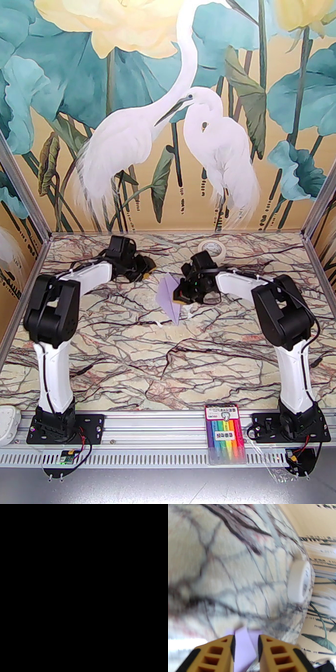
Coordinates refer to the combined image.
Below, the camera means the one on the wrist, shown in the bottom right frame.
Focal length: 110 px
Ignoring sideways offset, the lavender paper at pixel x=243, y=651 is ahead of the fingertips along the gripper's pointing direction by 4 centimetres.
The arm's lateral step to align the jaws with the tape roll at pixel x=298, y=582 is 13 centimetres right.
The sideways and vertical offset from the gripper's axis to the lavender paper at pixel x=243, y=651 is 0 centimetres right and 11 centimetres down.
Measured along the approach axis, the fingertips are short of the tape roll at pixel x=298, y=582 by 14 centimetres.
